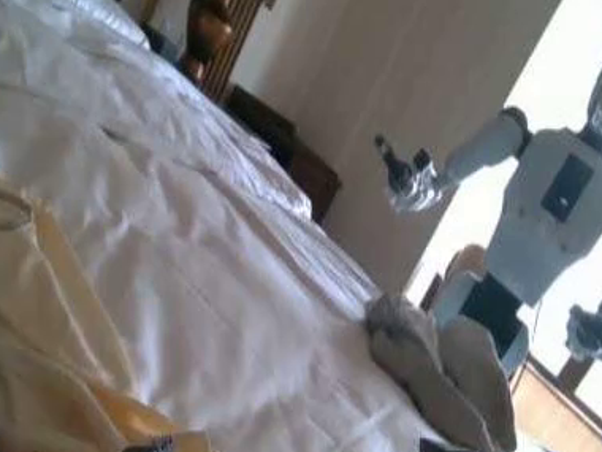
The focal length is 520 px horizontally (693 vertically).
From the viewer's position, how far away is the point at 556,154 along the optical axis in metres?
1.598

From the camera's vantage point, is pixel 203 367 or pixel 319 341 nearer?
pixel 203 367

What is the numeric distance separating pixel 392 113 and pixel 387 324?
2554mm

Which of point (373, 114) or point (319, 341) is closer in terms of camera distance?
point (319, 341)

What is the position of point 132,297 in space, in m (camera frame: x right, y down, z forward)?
(-0.188, 0.059, 0.556)

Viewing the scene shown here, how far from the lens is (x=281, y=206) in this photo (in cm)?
149.1

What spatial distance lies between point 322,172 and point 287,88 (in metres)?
0.576

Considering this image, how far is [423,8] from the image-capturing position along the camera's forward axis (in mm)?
3542

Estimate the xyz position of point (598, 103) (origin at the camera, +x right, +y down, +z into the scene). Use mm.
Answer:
(858, -262, 1575)

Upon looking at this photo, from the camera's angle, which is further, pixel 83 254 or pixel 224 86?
pixel 224 86

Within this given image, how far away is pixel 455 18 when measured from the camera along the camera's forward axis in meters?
3.462

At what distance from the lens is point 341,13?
369.0 cm

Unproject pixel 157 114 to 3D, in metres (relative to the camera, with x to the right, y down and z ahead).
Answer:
(-0.308, -0.177, 1.097)

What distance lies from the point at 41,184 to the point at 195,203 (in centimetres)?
32.9

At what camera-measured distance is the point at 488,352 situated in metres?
1.133

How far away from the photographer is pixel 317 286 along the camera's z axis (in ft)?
3.637

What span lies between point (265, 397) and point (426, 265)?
3060 mm

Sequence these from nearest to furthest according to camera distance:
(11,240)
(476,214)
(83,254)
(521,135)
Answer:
1. (11,240)
2. (83,254)
3. (521,135)
4. (476,214)

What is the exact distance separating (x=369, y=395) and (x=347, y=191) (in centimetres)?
279.6

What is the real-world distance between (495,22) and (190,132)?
2.733m

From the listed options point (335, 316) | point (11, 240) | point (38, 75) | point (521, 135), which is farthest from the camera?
point (521, 135)

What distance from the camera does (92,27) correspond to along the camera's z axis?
45.74 inches

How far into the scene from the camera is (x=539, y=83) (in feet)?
11.643
